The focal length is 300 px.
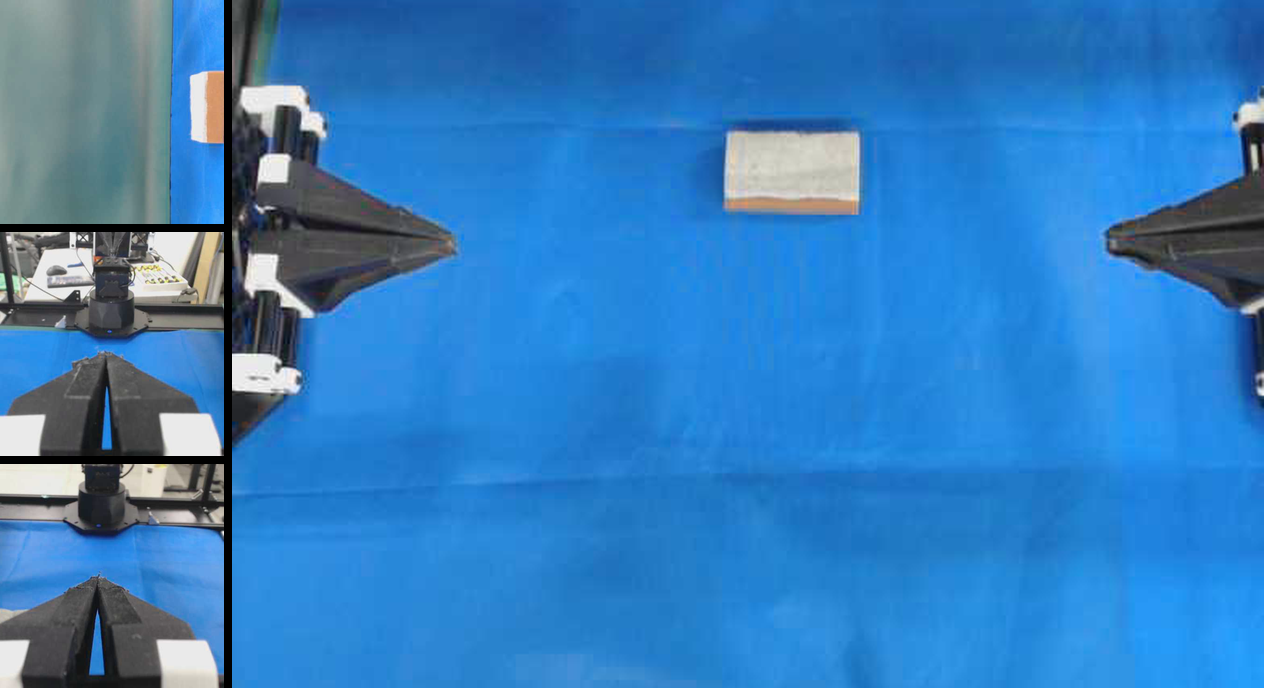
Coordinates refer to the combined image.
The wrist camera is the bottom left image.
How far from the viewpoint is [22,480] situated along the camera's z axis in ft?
8.726

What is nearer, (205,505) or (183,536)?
(183,536)

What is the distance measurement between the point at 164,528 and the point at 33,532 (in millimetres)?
335

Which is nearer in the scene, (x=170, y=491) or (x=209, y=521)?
(x=209, y=521)

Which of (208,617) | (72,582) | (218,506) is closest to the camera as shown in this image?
(208,617)

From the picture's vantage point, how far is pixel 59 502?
0.891 m

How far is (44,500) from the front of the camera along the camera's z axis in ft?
2.925

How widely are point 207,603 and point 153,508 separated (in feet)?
2.608

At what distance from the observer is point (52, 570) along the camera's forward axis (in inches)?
24.09

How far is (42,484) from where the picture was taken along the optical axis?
8.569 ft

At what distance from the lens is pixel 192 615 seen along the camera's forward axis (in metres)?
0.117

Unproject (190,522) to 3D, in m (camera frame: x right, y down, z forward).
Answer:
(0.207, -0.142, 0.799)

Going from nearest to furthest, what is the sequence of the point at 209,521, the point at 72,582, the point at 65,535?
1. the point at 72,582
2. the point at 65,535
3. the point at 209,521

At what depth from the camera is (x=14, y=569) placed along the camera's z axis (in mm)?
608

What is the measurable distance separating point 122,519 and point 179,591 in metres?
0.657

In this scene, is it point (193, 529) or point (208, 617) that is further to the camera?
point (193, 529)

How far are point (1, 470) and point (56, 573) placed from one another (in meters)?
2.672

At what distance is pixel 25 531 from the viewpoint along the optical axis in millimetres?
735

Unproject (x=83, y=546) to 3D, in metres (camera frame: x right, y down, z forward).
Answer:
(-0.067, -0.069, 0.690)

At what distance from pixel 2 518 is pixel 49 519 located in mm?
125

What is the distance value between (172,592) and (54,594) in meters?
0.435

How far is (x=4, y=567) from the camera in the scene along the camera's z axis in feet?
2.004

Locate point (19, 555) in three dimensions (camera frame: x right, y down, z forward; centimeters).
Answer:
(-20.6, -4.5, 64.9)
